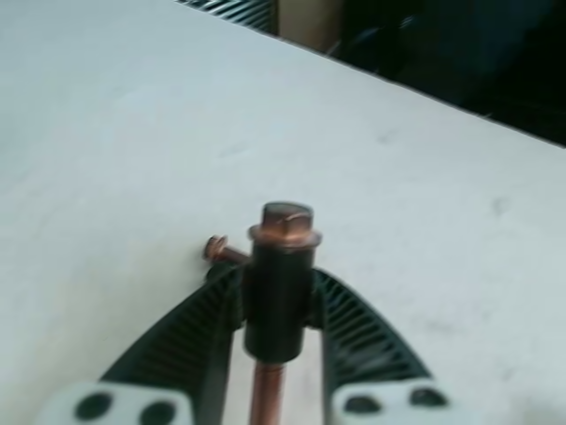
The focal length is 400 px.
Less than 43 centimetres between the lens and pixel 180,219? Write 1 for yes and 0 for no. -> 1
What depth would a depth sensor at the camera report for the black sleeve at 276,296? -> 11.7 centimetres.
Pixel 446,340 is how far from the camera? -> 24.4 centimetres.
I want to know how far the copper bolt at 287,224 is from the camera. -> 11.3 centimetres.
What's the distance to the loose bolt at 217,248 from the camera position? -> 25.5 centimetres.
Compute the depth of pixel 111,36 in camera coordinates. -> 47.0 centimetres.
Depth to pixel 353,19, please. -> 176.1 centimetres.
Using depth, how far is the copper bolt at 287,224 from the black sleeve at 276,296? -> 2.2 centimetres.
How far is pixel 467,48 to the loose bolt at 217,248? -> 36.2 centimetres.
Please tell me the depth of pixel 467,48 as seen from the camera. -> 43.6 centimetres.
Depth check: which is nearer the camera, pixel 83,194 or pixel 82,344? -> Pixel 82,344.
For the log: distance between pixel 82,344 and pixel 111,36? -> 38.4 centimetres.
